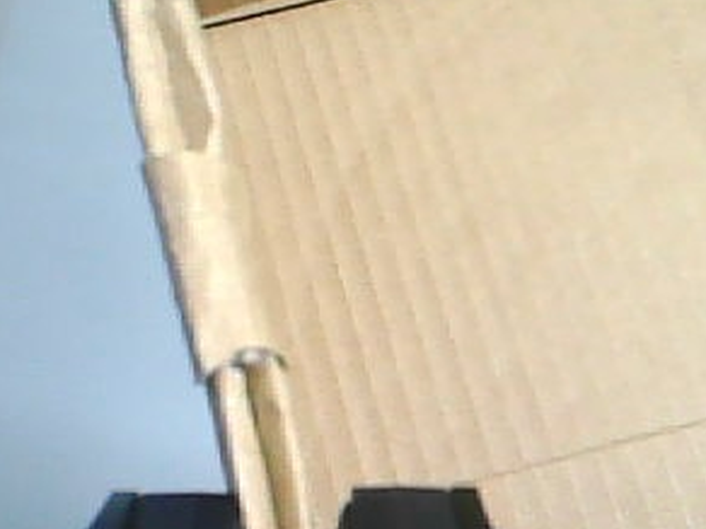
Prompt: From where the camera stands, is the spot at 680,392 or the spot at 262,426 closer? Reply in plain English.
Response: Of the spot at 680,392 and the spot at 262,426, the shallower in depth is the spot at 262,426.

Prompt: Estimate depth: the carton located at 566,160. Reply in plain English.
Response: From the lens, the carton located at 566,160 is about 32.3 cm away.

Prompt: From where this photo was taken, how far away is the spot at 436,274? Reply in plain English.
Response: In camera coordinates, the spot at 436,274 has a depth of 31.1 cm.

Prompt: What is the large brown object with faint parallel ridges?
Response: A cardboard box

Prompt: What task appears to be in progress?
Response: A gripper appears to be reaching for the edge of a cardboard box, possibly to grasp or fold it.

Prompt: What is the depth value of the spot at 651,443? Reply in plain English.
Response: The spot at 651,443 is at a depth of 29.9 cm.

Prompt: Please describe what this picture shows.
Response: The picture shows a close view of a brown corrugated cardboard box with a folded edge, set against a plain pale blue surface, with two dark gripper tips at the bottom of the frame.

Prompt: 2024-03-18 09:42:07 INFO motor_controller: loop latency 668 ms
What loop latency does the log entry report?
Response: The log entry reports a loop latency of 668 ms.

